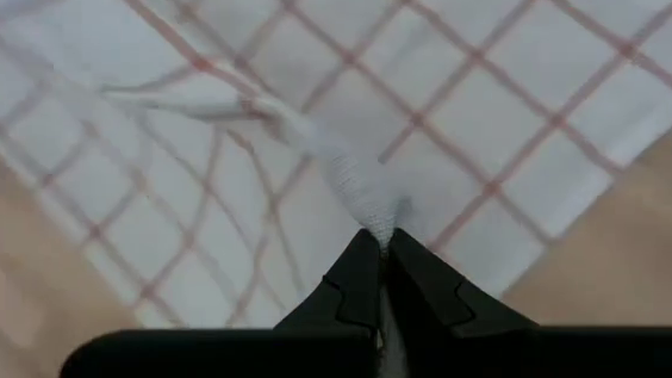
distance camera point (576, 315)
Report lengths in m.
Around 0.244 metres.

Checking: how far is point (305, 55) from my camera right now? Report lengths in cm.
Close to 28.1 centimetres.

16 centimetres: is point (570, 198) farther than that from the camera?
Yes

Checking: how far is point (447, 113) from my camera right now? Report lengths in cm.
It's about 25.8 centimetres away.

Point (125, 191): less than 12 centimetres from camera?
No

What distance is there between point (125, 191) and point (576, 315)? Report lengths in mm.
About 336 millimetres.

